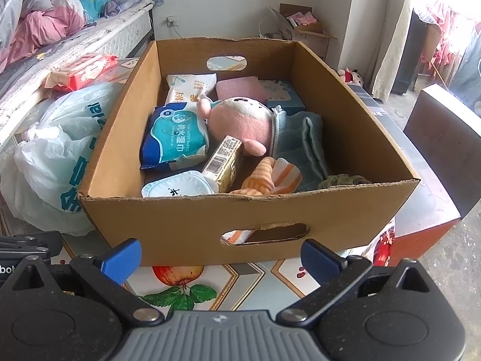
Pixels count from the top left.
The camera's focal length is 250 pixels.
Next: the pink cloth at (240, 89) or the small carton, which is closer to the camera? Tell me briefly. The small carton is closer to the camera.
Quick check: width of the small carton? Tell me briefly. Looks like 3.7 cm.
